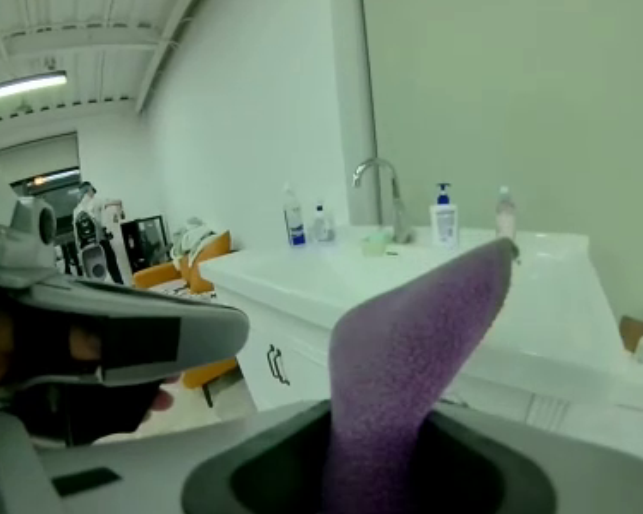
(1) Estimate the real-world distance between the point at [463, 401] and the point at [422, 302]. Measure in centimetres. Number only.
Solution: 31
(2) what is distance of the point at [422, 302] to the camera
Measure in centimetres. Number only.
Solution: 9
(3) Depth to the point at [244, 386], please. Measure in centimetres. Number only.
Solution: 134
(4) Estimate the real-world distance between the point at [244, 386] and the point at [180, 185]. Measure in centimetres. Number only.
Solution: 201
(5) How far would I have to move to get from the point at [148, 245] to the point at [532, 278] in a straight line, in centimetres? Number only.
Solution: 412
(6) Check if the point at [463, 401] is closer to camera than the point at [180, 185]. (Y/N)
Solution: Y
